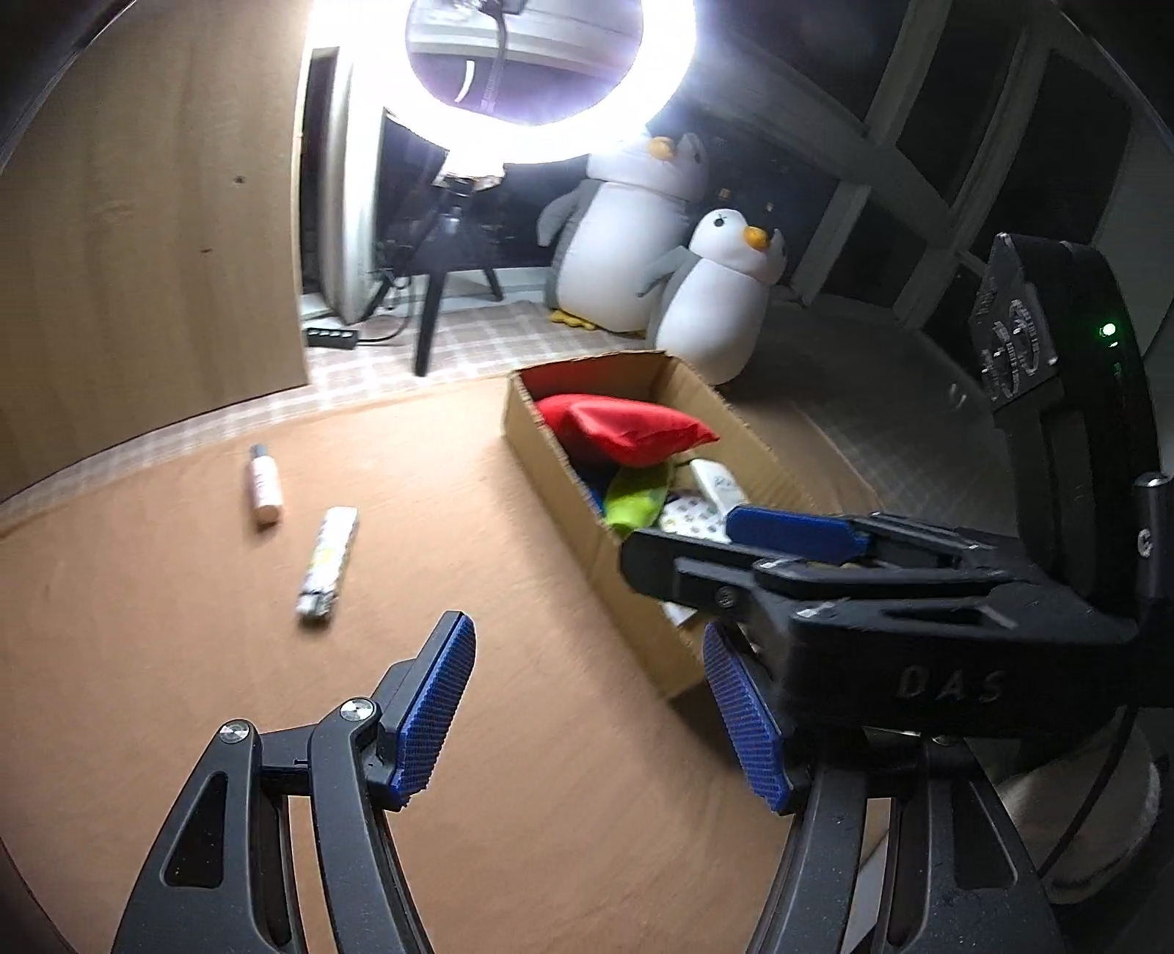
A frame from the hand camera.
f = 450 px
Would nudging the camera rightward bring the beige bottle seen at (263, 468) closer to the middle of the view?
No.
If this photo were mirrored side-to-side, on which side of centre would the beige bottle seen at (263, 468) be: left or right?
Right.
